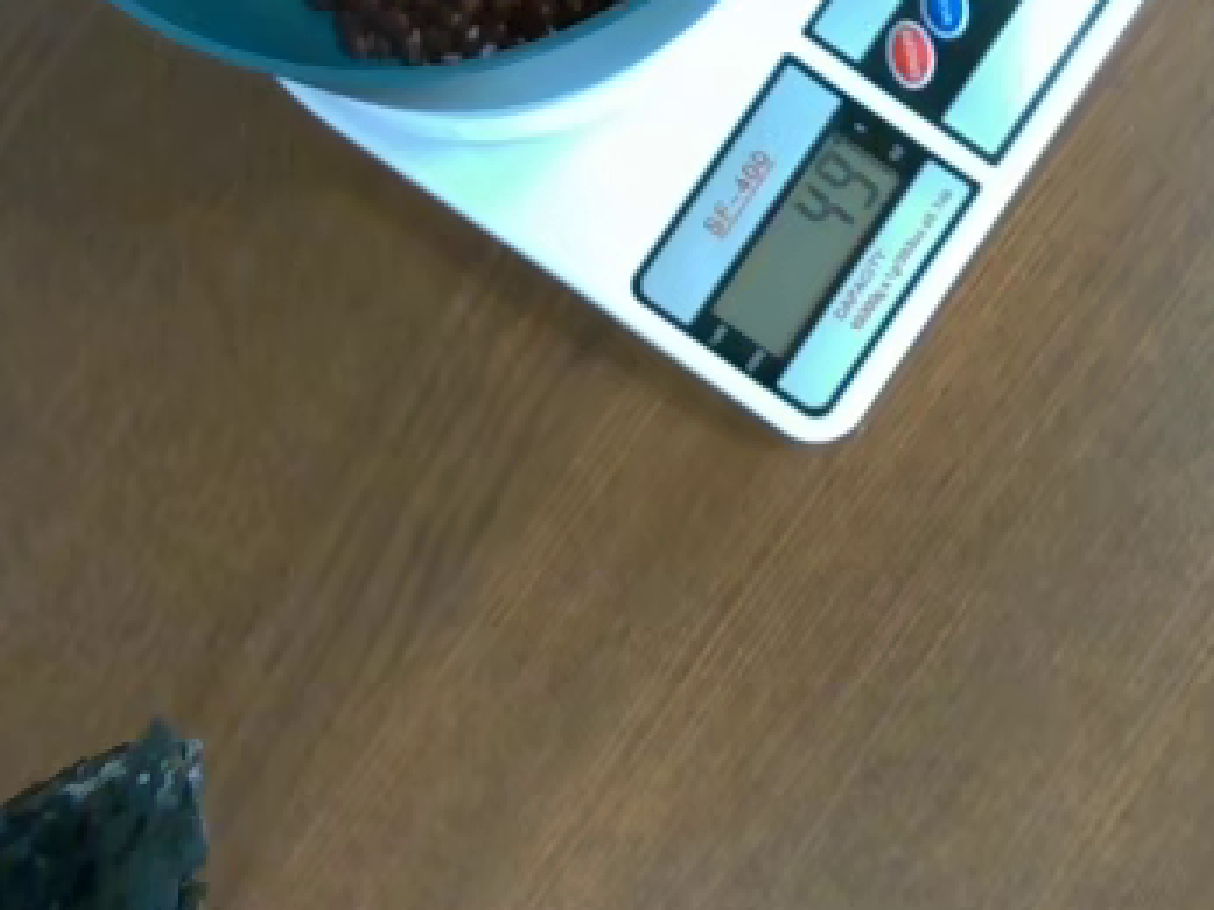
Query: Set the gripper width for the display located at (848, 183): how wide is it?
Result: 2.0 cm
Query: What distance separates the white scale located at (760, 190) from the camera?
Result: 26.9 cm
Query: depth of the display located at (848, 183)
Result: 26.9 cm
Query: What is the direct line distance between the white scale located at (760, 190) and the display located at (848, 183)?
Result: 2.1 cm
